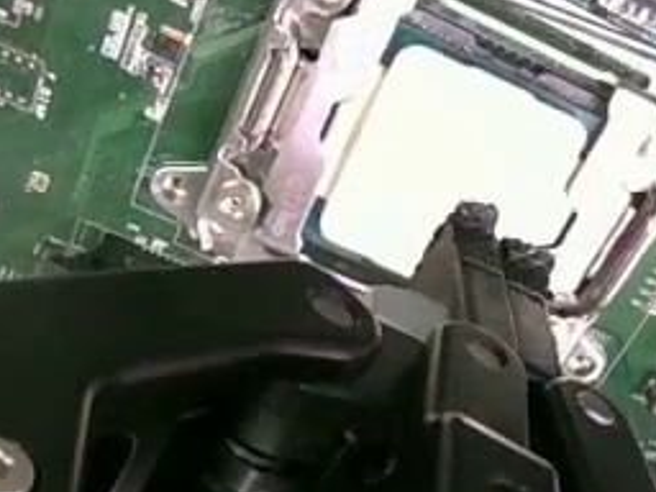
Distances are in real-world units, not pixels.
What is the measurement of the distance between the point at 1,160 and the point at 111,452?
0.128 meters

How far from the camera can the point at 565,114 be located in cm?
18.7

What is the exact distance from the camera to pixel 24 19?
19.7 centimetres

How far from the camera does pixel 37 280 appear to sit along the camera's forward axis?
9.5 cm

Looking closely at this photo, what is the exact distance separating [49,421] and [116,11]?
0.424 feet

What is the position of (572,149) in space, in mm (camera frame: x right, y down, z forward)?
(45, -18, 188)

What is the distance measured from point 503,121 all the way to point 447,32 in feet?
0.062

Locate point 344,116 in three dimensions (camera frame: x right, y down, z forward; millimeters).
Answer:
(3, -24, 192)

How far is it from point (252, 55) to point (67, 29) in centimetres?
3.5

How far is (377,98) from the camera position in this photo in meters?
0.189

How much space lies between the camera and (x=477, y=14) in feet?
0.603

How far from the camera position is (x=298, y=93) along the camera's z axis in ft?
0.626

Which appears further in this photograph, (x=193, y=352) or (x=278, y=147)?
(x=278, y=147)

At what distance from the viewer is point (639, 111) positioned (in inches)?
7.32

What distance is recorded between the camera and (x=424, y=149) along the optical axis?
191mm

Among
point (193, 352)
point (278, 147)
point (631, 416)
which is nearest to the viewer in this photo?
point (193, 352)

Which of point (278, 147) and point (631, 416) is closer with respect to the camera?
point (278, 147)

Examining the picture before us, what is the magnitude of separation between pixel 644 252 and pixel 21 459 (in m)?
0.154

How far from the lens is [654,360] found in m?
0.216

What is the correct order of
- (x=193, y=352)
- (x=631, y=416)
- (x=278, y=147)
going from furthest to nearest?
(x=631, y=416) > (x=278, y=147) > (x=193, y=352)

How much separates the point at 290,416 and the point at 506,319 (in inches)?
1.58

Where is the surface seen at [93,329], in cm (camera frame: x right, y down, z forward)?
(-2.1, 0.8, 9.2)
